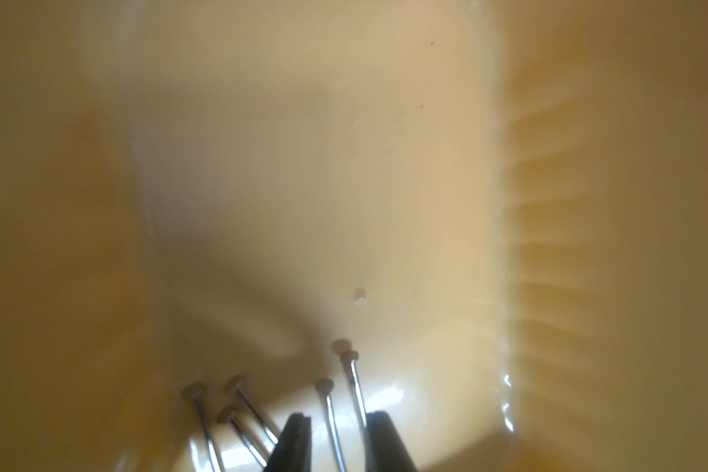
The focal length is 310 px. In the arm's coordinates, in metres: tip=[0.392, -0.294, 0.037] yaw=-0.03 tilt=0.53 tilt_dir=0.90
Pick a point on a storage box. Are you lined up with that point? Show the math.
Storage box: pixel (606, 219)
Where the gripper would land: (319, 402)
Offset right in the picture: about 0.083 m
Offset up in the picture: about 0.061 m
Picture right, in the arm's axes = (cos(yaw), sin(yaw)) = (cos(-0.03), sin(-0.03)) = (1.000, -0.030)
Picture up, in the arm's axes = (-sin(yaw), cos(yaw)) = (0.030, 1.000)
Move = offset right * picture right + offset up * picture up = 0.083 * (1.000, -0.030) + 0.061 * (0.030, 1.000) = (0.085, 0.059) m
New position = tip + move = (0.392, -0.294) + (0.085, 0.059) = (0.477, -0.235) m
Length of the move = sqrt(0.085^2 + 0.059^2) = 0.103 m
Lined up (within 0.02 m)? 0.103 >= 0.02, so no
